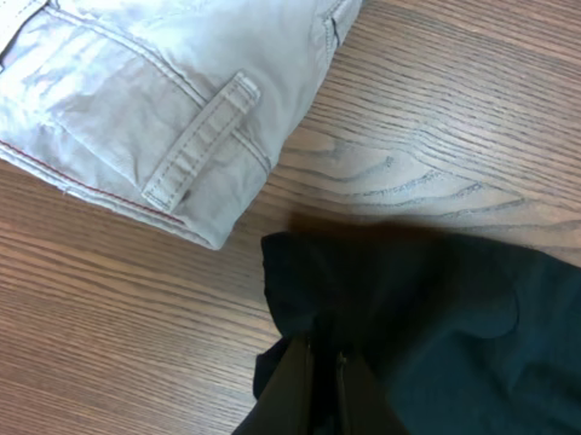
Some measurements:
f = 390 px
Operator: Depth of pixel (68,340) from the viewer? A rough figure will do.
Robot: About 29 centimetres
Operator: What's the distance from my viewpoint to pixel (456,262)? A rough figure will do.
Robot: About 25 centimetres
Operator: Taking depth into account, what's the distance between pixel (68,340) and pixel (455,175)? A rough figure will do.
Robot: About 29 centimetres
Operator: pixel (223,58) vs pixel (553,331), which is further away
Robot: Pixel (553,331)
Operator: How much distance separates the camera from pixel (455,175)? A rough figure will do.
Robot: About 25 centimetres
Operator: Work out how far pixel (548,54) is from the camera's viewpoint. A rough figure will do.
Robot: About 23 centimetres
